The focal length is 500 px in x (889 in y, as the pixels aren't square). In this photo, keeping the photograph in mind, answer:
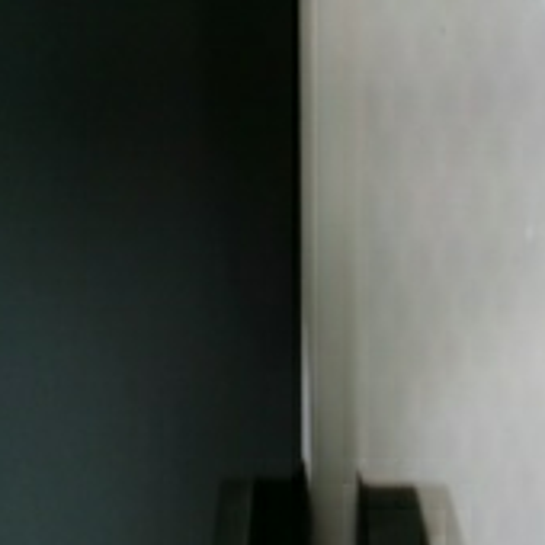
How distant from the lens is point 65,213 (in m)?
0.11

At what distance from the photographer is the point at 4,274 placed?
116mm

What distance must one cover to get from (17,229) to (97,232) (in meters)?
0.02

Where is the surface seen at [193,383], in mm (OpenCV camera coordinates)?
(-18, 15, 121)

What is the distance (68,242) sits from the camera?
0.377 ft

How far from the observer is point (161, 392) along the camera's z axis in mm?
121

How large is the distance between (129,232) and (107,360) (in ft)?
0.06

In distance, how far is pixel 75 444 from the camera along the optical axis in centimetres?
12.4

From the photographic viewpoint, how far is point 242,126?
0.362ft

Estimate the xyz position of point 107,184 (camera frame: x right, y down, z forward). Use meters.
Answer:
(-0.036, -0.011, 0.112)

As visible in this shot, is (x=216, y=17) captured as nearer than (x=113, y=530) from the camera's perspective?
Yes

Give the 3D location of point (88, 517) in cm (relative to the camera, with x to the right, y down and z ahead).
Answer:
(-4.5, 3.4, 12.7)

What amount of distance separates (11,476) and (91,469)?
0.062ft

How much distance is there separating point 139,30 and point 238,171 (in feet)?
0.09

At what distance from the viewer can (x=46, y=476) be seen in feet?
0.41

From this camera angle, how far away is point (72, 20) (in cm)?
10.6

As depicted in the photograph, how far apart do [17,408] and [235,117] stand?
6.4 cm

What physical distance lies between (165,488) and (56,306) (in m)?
0.04

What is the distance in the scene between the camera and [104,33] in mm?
107
